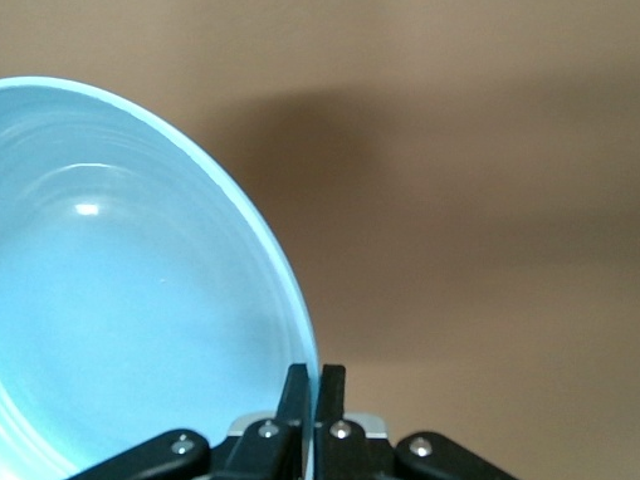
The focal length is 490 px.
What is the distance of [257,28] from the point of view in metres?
0.300

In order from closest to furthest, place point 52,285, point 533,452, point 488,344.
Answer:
point 52,285 < point 488,344 < point 533,452

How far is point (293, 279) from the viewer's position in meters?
0.161

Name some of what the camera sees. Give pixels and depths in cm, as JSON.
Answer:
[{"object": "blue plate", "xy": [111, 293], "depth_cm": 19.6}]

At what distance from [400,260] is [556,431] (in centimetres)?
19.5

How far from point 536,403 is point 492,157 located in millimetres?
205

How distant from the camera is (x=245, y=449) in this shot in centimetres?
11.3

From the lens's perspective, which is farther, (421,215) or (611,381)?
(611,381)

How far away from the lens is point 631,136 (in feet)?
0.922

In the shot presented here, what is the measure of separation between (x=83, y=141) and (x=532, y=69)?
244mm

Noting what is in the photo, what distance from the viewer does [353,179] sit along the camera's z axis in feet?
1.079

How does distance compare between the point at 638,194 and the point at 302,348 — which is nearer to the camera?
the point at 302,348

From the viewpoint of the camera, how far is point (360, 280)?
1.182 ft

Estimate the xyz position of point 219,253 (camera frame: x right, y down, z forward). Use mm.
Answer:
(-35, 4, 172)

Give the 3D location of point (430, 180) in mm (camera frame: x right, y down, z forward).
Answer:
(74, -40, 319)

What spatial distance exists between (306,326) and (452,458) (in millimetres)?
66

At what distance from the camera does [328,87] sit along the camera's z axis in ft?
1.007

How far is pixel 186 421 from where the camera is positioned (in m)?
0.192
